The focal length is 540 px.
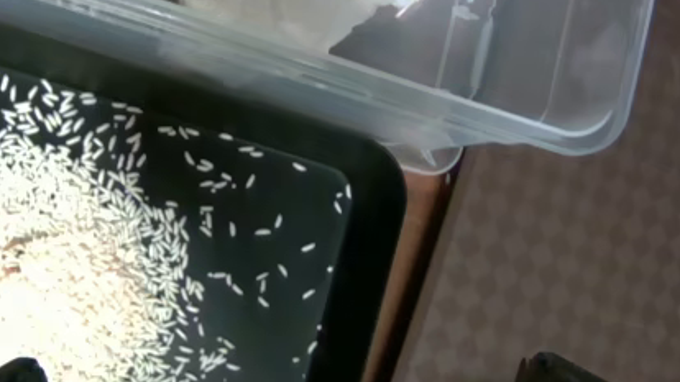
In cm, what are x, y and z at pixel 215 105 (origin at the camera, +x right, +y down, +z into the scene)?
(-5.6, -3.9, 23.7)

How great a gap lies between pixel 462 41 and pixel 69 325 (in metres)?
0.241

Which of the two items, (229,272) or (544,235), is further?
(544,235)

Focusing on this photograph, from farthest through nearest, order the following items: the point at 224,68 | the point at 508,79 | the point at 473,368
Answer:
the point at 473,368, the point at 508,79, the point at 224,68

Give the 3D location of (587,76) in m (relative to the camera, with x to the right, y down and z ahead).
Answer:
(0.091, -0.043, 0.210)

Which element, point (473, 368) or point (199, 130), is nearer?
point (199, 130)

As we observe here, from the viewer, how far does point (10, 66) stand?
220 millimetres

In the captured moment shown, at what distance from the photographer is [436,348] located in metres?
0.284

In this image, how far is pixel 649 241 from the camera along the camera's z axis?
1.091 ft

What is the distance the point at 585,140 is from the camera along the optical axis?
19.1 cm

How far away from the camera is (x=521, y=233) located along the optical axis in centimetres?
30.4

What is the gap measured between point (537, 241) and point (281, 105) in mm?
167

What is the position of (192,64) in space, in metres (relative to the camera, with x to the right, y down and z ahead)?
(-0.057, -0.049, 0.202)

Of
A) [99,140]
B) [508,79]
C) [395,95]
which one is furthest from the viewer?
[508,79]

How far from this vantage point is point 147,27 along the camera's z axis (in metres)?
0.149

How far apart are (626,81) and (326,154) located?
4.93 inches

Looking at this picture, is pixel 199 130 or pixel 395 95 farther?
pixel 199 130

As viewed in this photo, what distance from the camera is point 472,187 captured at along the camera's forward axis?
29.4 centimetres

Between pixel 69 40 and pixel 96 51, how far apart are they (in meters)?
0.011

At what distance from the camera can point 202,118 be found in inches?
9.59

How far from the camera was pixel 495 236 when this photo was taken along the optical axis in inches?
11.73

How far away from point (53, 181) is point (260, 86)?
0.343 feet

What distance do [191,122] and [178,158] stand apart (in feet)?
0.059
